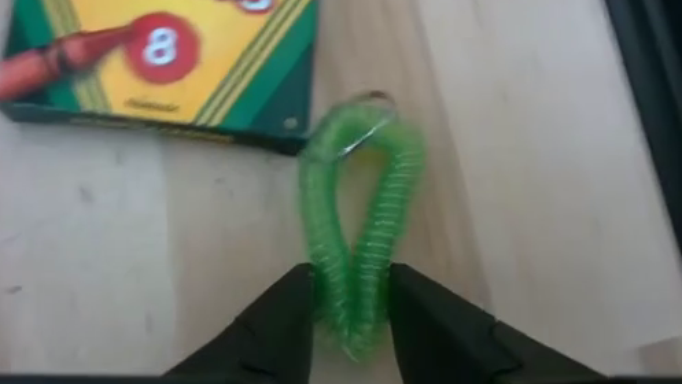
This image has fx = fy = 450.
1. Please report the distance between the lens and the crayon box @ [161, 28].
It's about 9.8 cm away.
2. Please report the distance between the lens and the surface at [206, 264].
It's about 10.2 cm away.
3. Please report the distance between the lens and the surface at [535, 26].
It's about 13.6 cm away.
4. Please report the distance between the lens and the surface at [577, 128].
It's about 13.3 cm away.
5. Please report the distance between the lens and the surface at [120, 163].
It's about 10.1 cm away.
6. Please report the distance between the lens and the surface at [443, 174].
It's about 12.1 cm away.
